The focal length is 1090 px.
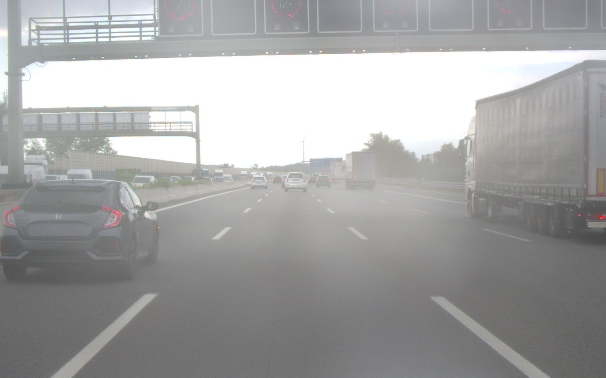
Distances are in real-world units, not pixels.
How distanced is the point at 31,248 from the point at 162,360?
4.59 m

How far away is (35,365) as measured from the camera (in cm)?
878

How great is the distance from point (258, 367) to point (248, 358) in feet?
1.24

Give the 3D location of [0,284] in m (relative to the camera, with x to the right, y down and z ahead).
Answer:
(-3.66, 1.15, 13.21)

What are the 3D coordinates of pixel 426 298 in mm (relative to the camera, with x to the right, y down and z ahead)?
(1542, 1357, 13598)

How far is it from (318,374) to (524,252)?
14.4 m

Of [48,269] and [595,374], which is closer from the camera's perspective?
[595,374]

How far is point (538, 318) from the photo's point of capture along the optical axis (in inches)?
465

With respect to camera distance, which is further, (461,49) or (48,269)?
(461,49)

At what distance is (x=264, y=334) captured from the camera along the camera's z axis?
34.1 ft

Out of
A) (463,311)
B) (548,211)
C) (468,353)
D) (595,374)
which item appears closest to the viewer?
(595,374)

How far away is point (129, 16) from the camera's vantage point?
36.4 metres

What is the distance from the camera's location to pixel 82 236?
13121 mm

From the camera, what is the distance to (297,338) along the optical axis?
10178 millimetres

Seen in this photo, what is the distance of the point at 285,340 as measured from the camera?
32.5ft

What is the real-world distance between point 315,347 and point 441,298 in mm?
4322

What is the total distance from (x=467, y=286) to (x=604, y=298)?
80.0 inches

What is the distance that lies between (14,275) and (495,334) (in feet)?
19.1

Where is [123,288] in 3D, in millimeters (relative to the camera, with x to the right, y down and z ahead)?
(-2293, 1269, 14002)

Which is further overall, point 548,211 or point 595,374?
point 548,211

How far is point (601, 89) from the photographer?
23.2 m

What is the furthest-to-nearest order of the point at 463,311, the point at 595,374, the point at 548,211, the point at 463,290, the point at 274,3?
1. the point at 274,3
2. the point at 548,211
3. the point at 463,290
4. the point at 463,311
5. the point at 595,374

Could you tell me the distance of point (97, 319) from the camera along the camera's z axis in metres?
11.3
